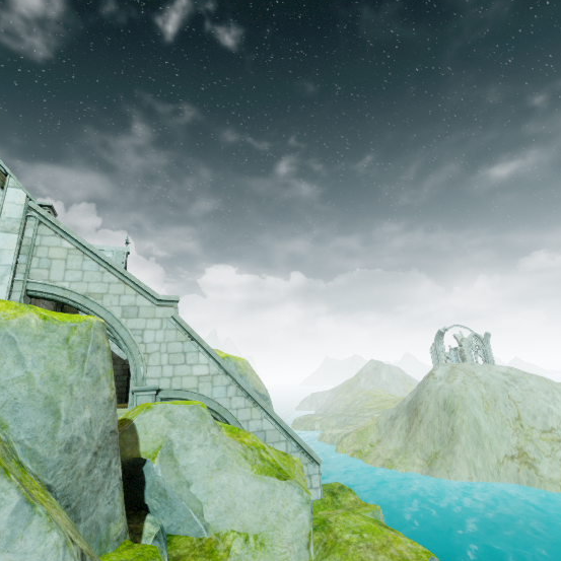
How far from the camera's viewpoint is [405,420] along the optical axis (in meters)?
33.6

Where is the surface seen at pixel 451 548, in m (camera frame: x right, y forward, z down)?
(10.97, 21.56, 17.17)

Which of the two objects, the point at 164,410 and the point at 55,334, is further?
the point at 164,410

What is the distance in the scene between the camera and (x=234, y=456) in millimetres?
8335

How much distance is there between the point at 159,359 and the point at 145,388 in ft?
3.06

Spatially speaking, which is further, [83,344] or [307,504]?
[307,504]

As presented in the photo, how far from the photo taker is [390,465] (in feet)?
100

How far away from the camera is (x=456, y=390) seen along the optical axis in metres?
30.1

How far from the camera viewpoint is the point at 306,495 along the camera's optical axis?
26.8ft

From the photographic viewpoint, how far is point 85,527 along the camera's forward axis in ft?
14.6

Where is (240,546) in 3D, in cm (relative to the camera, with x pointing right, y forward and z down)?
(-84, 696, 557)

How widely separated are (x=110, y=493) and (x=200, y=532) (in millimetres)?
3111

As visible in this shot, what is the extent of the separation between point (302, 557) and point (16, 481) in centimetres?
651

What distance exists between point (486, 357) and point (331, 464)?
35.3 metres

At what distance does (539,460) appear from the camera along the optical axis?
2476 centimetres

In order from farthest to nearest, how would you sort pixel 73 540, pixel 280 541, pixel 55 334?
1. pixel 280 541
2. pixel 55 334
3. pixel 73 540

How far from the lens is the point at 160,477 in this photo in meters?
7.19

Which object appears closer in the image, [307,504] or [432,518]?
[307,504]

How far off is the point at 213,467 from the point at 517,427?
2891 cm

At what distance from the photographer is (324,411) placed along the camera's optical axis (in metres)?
77.8

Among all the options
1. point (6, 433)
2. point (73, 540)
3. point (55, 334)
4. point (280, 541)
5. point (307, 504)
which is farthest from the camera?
point (307, 504)

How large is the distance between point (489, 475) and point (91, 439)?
30.9 meters

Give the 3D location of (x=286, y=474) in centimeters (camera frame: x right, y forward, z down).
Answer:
(15, 853, 499)
